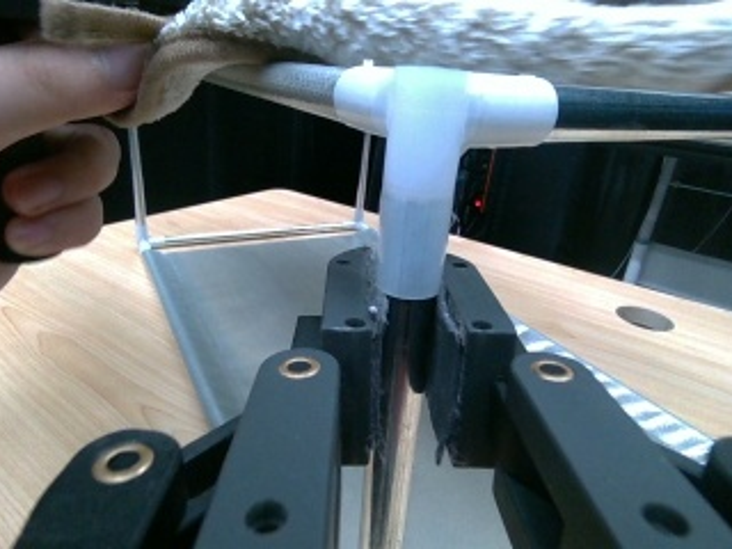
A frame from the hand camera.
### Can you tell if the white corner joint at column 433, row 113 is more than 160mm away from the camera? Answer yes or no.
No

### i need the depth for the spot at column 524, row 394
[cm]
Approx. 6.7cm

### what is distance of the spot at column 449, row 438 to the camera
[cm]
Approx. 8.3cm

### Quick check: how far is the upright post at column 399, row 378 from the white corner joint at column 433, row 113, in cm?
Approx. 4.6cm

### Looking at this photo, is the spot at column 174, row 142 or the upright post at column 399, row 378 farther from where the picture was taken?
The spot at column 174, row 142

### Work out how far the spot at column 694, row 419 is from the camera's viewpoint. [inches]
Approx. 13.2in

